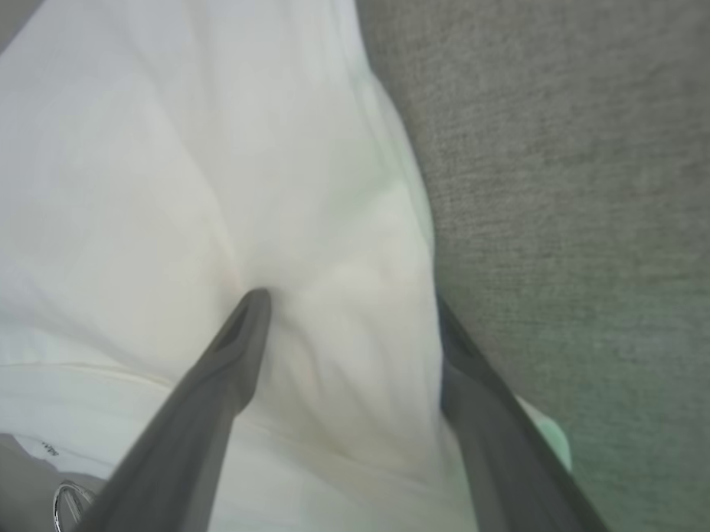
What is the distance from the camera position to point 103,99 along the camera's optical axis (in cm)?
13.5

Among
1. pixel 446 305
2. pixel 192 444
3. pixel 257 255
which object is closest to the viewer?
pixel 192 444

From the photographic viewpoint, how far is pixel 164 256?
137 mm

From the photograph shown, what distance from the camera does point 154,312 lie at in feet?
0.47

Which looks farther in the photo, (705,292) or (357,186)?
(357,186)

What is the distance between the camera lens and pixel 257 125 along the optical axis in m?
0.11

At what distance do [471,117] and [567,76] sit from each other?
0.02m

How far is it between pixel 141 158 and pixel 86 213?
1.67 inches

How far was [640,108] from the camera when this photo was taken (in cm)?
6.7

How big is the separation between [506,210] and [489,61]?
30mm

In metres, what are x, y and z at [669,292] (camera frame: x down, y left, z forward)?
(0.005, -0.056, 0.070)

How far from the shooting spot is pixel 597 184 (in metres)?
0.07

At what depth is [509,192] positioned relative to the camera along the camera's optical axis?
7.9 cm

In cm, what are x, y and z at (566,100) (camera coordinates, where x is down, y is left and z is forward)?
(-3.1, -3.9, 7.2)

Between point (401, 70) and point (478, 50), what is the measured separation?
0.052 ft

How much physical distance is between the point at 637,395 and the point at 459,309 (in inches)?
1.46

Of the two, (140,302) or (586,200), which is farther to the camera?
(140,302)

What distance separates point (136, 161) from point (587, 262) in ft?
0.48

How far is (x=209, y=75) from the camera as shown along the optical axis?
11.0cm

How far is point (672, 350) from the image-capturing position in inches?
2.83

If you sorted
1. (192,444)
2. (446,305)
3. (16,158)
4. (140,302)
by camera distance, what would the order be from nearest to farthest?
(192,444) → (446,305) → (140,302) → (16,158)

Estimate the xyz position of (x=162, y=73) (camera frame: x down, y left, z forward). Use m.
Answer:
(-0.064, 0.063, 0.120)

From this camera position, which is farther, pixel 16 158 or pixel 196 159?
pixel 16 158
